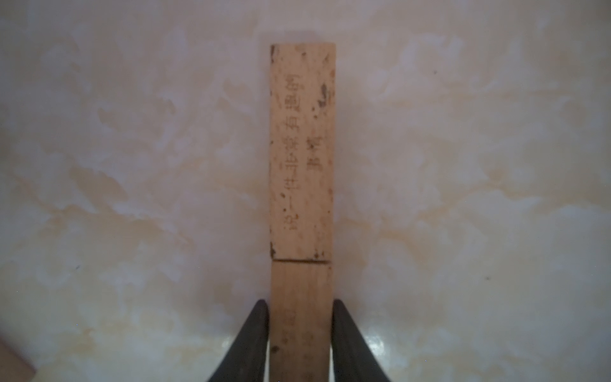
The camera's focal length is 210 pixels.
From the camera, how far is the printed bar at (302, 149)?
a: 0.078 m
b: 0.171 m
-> a
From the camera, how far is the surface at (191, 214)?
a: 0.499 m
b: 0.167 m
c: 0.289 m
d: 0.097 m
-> d
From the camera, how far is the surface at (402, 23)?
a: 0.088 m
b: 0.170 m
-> a
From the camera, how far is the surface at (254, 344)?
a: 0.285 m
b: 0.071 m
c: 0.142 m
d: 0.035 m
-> b
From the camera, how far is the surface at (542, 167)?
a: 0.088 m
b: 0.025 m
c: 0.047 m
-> a
